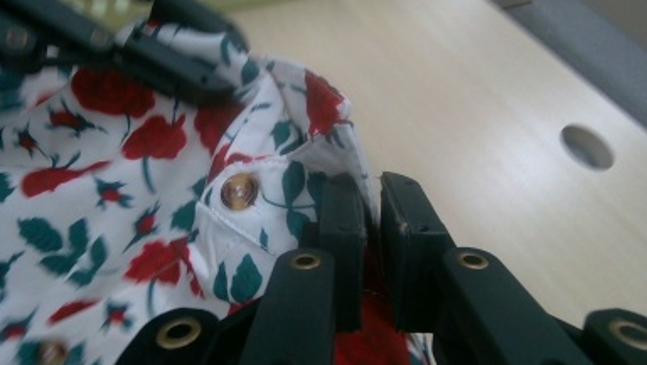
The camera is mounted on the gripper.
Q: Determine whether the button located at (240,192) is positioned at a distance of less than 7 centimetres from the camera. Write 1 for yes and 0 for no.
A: 0
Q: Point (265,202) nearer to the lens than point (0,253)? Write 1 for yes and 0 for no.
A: 1
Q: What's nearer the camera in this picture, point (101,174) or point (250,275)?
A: point (250,275)
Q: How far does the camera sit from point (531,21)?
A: 181.2 centimetres
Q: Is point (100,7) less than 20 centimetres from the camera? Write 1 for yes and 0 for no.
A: 0
